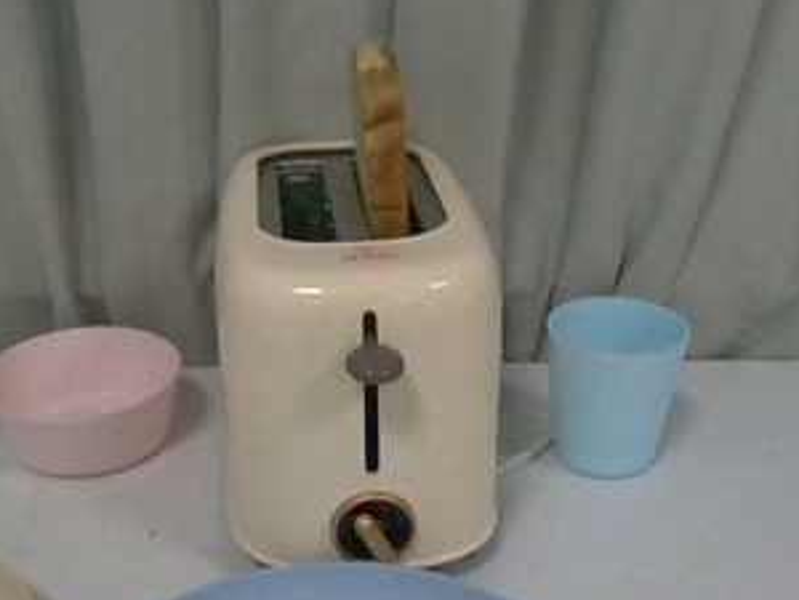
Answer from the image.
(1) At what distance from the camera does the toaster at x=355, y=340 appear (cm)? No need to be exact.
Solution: Roughly 45 centimeters.
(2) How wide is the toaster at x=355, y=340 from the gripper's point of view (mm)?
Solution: It's about 127 millimeters across.
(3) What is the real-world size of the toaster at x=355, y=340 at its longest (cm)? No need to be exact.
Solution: Approximately 20 centimeters.
